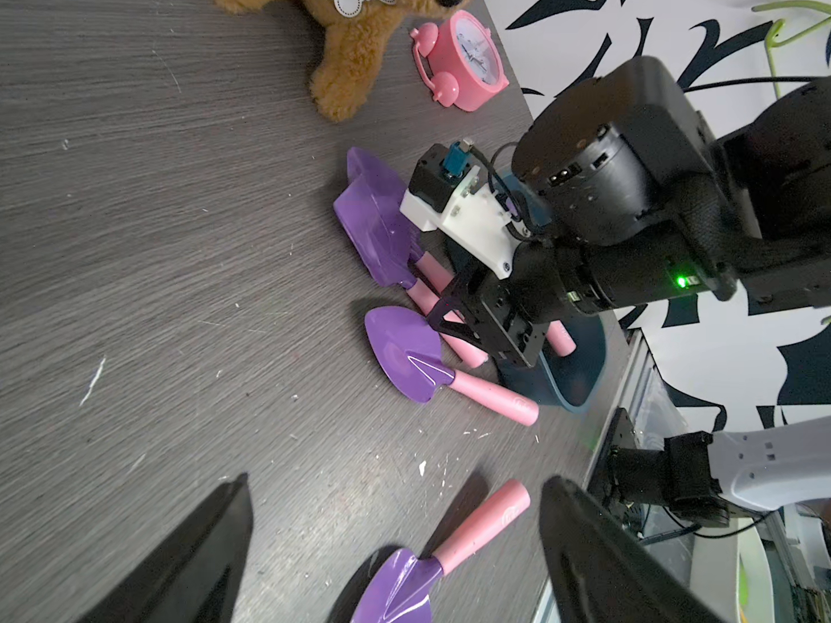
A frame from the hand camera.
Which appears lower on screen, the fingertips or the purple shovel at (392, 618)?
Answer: The purple shovel at (392, 618)
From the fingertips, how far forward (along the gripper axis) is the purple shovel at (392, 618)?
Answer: 80 mm
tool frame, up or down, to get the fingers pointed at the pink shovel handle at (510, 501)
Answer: Down
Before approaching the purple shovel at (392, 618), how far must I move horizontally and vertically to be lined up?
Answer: Right by 3 mm; down by 228 mm
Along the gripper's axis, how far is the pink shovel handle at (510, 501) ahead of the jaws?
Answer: 156 mm
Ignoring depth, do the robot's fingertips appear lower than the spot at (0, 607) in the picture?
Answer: No
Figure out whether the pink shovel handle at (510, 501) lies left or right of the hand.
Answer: Right
